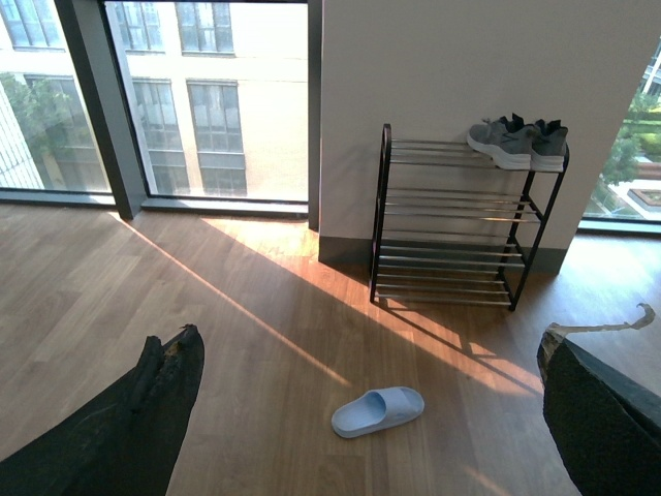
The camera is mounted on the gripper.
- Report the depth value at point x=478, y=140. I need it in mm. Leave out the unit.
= 1108
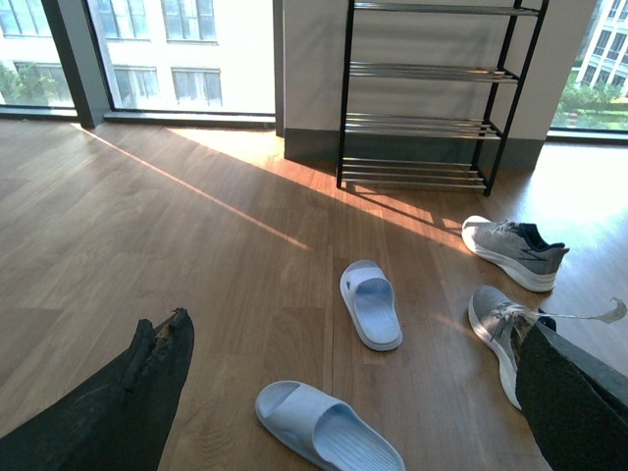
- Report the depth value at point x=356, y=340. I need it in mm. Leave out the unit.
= 741
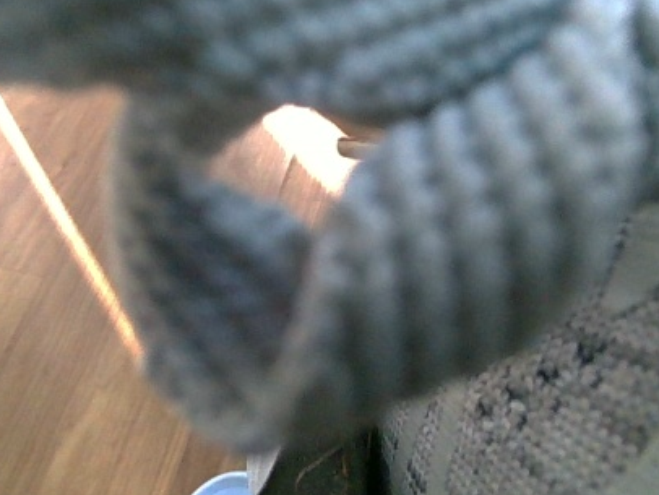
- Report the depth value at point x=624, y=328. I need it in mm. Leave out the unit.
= 65
